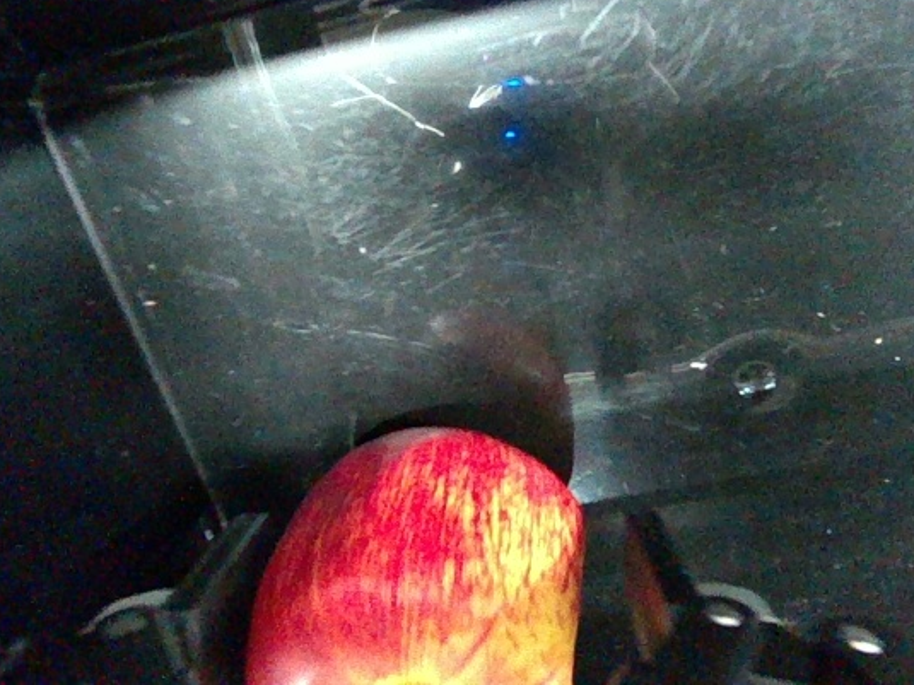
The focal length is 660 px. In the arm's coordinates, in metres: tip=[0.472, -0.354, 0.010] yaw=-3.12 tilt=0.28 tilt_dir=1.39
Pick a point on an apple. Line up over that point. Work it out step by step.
Apple: at (427, 574)
Where the gripper would land: (457, 492)
Gap right in the image ≈ 0.000 m
Gap up in the image ≈ 0.023 m (measured in the arm's xy plane; from this camera angle, the point appears below the landing spot)
Image right, in the arm's axes = (cos(yaw), sin(yaw)) = (cos(-3.12), sin(-3.12)) = (-1.000, -0.022)
Image up, in the arm's axes = (-sin(yaw), cos(yaw)) = (0.022, -1.000)
Move = gap right * image right + gap up * image up = 0.000 * (-1.000, -0.022) + 0.023 * (0.022, -1.000) = (0.001, -0.023) m
Target = tip + move = (0.472, -0.354) + (0.001, -0.023) = (0.473, -0.377) m
Distance to move = sqrt(0.001^2 + (-0.023)^2) = 0.023 m
Lined up before moving (within 0.02 m)? 0.023 >= 0.02, so no
